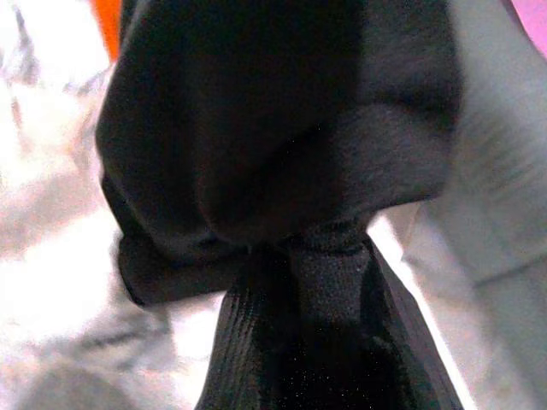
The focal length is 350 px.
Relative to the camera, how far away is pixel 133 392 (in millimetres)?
631

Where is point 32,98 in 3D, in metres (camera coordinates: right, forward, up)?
(-0.637, 0.902, 0.271)

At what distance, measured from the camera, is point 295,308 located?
0.203 feet

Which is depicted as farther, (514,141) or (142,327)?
(142,327)

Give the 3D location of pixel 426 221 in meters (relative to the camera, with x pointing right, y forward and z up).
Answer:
(0.379, 0.857, -0.050)

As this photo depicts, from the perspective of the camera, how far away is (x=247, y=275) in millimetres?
70

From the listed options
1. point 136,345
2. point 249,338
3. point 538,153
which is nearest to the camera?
point 249,338

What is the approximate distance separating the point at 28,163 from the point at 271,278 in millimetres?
956

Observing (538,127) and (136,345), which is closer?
(538,127)

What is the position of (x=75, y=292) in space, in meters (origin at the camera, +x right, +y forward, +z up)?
(-0.405, 0.700, -0.186)

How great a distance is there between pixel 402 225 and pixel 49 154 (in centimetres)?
87.6

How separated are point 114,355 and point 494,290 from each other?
31.06 inches

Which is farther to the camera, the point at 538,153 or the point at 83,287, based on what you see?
the point at 83,287

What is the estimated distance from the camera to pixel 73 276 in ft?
2.337

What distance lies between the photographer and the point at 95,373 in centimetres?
64.0

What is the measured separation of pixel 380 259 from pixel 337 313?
16mm

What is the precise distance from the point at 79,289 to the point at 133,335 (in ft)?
0.495

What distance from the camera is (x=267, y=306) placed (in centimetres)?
6.2

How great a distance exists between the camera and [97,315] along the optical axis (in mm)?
684

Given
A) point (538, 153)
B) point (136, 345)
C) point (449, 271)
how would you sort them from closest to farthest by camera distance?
point (538, 153)
point (136, 345)
point (449, 271)

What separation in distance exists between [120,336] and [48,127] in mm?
561

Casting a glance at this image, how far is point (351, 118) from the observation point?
0.056 meters

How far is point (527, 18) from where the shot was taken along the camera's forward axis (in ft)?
1.887
